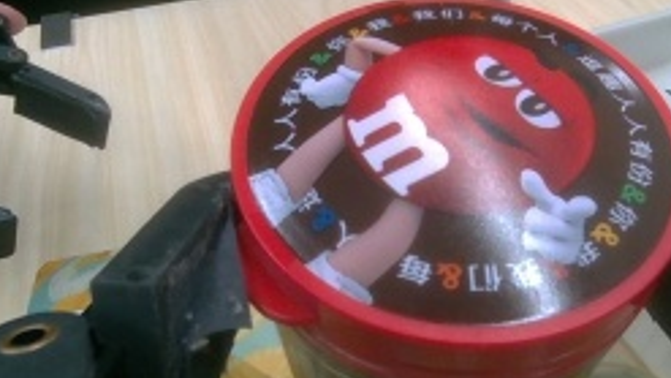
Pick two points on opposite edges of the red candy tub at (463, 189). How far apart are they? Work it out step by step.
Real span ≈ 6.4 cm
Opposite edges: (259, 80), (607, 350)
Span in pixels = sqrt((607 - 259)^2 + (350 - 80)^2) = 440 px
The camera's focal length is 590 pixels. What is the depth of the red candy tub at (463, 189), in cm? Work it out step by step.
Depth = focal length * real span / span in pixels = 590 * 6.4 / 440 = 8.6 cm
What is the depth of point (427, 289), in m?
0.071
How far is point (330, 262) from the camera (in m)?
0.073
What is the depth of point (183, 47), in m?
0.425
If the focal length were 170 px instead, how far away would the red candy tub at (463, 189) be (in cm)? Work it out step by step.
Depth = focal length * real span / span in pixels = 170 * 6.4 / 440 = 2.5 cm
